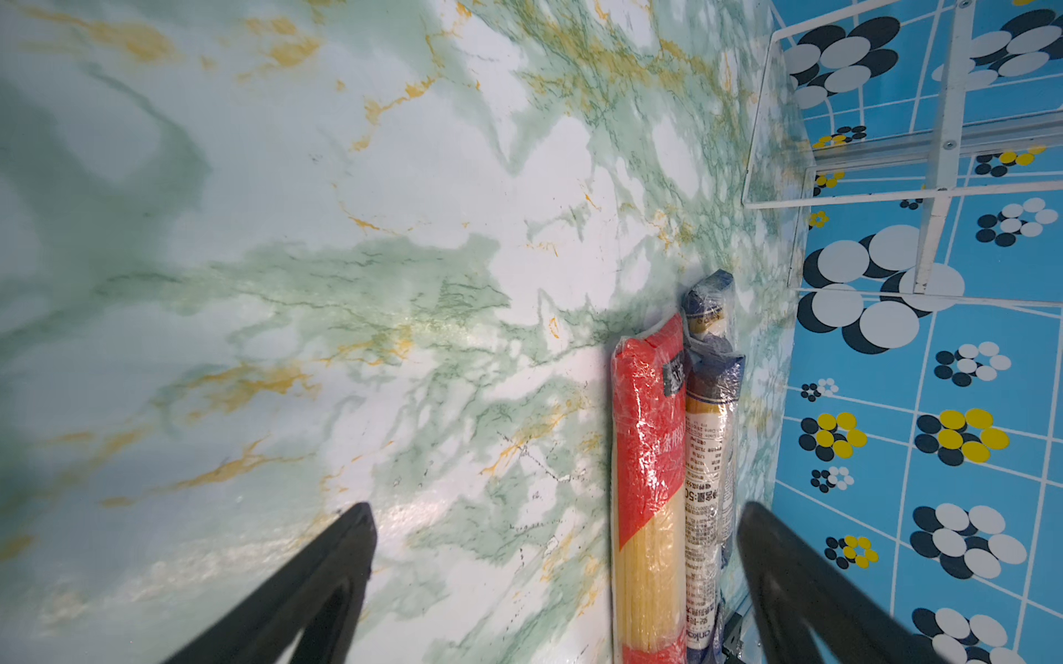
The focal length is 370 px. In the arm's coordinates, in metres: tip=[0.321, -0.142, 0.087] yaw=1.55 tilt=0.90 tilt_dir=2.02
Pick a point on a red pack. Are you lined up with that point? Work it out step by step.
Red pack: at (646, 460)
Going straight down, the gripper lands at: (404, 435)
Gap right in the image: about 0.141 m
Gap up in the image: about -0.053 m
Image right, in the arm's axes = (cos(yaw), sin(yaw)) = (cos(1.55), sin(1.55)) = (0.021, 1.000)
Image up, in the arm's axes = (-sin(yaw), cos(yaw)) = (-1.000, 0.021)
Move = gap right * image right + gap up * image up = 0.141 * (0.021, 1.000) + (-0.053) * (-1.000, 0.021) = (0.056, 0.140) m
Target = tip + move = (0.321, -0.142) + (0.056, 0.140) = (0.377, -0.002) m
Distance to move = sqrt(0.056^2 + 0.140^2) = 0.151 m
Lined up (within 0.02 m)? 0.151 >= 0.02, so no
